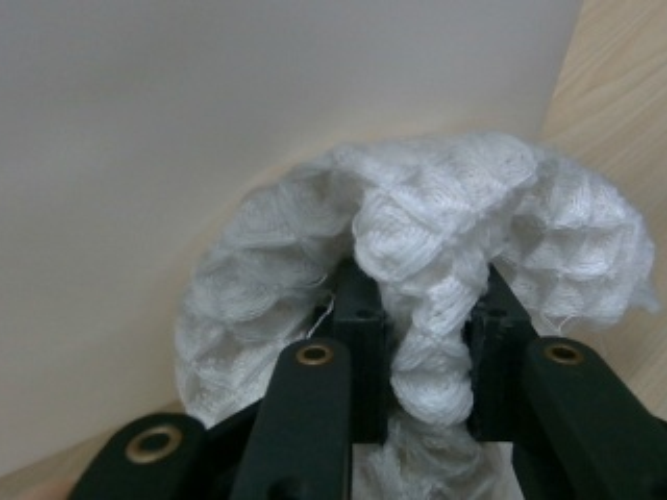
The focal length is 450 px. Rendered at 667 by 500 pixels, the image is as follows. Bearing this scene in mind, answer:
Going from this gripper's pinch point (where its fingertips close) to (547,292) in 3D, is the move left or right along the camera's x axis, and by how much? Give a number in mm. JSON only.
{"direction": "right", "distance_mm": 28}

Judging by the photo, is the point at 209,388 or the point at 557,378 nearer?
the point at 557,378

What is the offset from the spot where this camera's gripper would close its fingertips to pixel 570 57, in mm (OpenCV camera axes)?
(107, -106, 121)

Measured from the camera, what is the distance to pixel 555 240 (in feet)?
0.309

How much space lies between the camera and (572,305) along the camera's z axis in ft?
0.316

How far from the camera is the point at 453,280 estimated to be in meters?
0.079

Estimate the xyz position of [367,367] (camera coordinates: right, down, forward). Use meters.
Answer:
(0.006, 0.020, 0.077)

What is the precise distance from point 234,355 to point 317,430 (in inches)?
1.80

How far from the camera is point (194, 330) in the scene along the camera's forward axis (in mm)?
97

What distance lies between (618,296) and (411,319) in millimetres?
51

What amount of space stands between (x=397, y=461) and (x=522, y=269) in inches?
1.92

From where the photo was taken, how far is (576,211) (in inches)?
3.60

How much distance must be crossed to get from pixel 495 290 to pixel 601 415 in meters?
0.032

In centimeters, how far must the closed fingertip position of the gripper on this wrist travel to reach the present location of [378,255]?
3.2

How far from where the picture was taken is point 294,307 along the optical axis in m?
0.096

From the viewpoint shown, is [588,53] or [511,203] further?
[588,53]

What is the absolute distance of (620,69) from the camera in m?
0.221

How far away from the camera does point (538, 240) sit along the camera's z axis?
9.4cm

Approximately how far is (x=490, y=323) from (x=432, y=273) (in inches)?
0.52

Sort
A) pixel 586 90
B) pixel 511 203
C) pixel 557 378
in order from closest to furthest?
pixel 557 378 < pixel 511 203 < pixel 586 90

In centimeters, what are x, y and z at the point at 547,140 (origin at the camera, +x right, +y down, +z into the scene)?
(10.1, -5.1, 20.4)

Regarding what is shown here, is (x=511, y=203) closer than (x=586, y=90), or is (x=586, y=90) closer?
(x=511, y=203)

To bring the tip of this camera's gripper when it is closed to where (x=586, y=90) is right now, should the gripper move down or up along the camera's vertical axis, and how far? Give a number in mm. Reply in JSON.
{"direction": "up", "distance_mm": 83}

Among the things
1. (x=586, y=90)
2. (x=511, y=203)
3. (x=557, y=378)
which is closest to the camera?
(x=557, y=378)

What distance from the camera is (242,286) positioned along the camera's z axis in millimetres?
94

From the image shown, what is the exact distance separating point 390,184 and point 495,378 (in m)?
0.039

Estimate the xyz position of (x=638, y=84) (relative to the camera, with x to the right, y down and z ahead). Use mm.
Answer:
(154, -84, 213)
